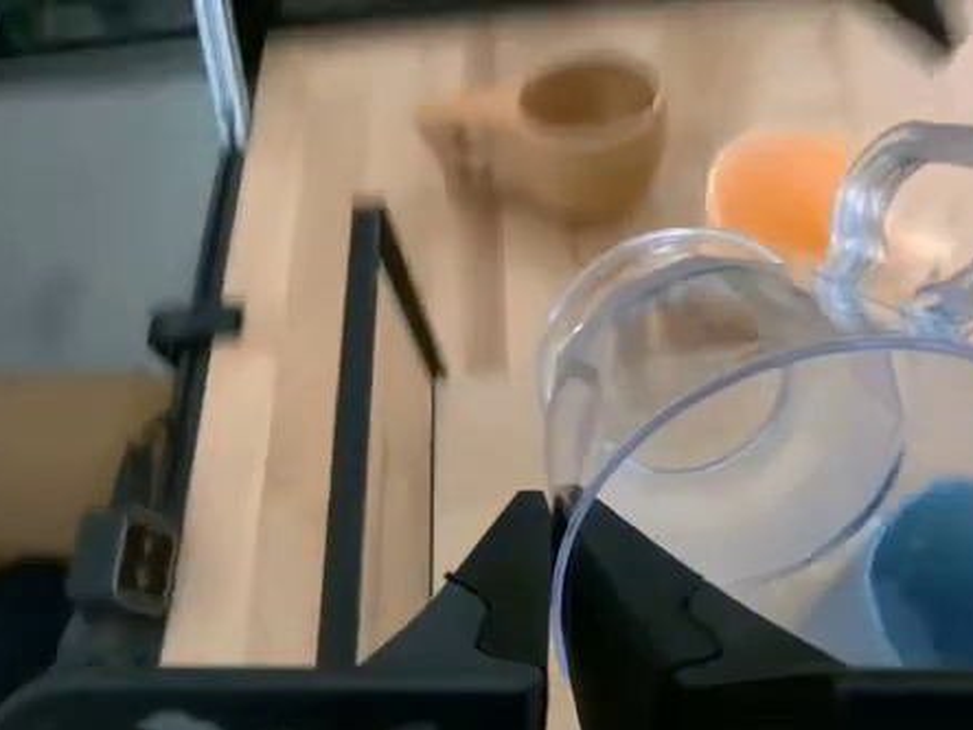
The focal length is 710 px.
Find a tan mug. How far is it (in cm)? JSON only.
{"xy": [548, 139], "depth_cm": 39.6}
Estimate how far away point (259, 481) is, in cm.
39.9
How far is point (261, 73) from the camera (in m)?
0.547
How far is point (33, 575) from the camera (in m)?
0.674
